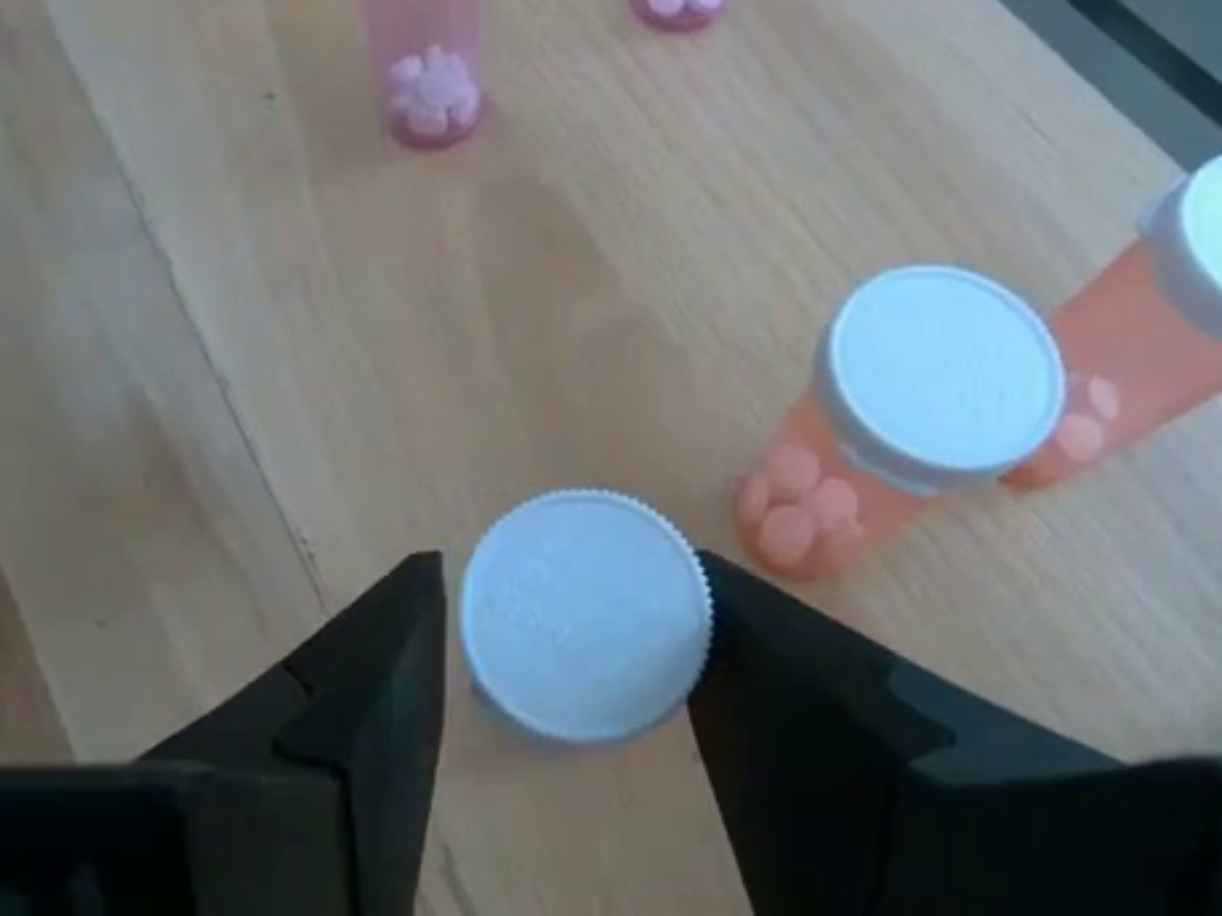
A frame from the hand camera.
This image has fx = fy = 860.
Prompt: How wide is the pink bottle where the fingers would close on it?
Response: 26 mm

